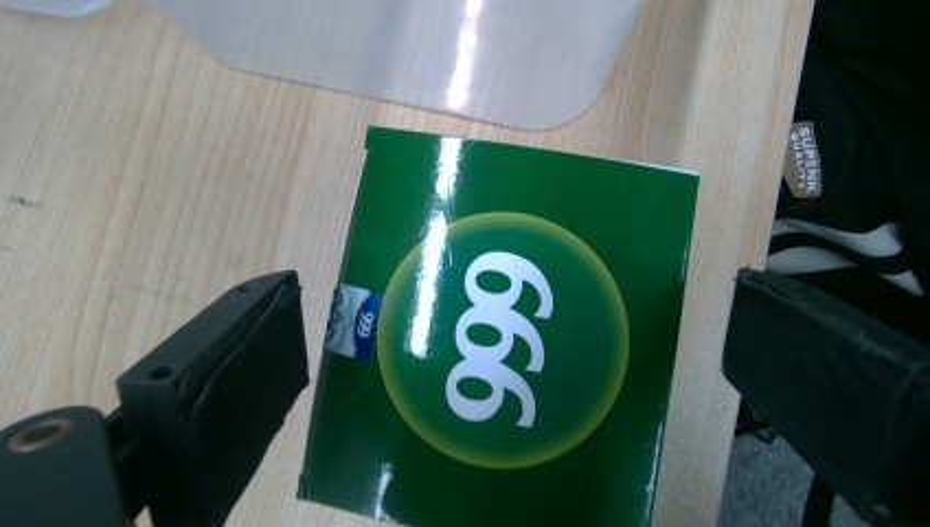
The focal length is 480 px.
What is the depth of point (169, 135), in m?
0.201
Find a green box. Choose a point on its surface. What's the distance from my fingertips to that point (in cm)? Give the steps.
Where the fingertips would meet: at (505, 295), depth ≈ 11.4 cm
Green box: at (494, 380), depth ≈ 10.3 cm
Forward = object depth − fingertip depth = 10.3 − 11.4 = -1.1 cm
Right of the fingertips ≈ -0.3 cm
Down from the fingertips ≈ 1.8 cm
Distance = √(forward² + right² + down²) = √((-1.1)² + (-0.3)² + 1.8²) = 2.1 cm
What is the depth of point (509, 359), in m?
0.103
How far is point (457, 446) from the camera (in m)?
0.102
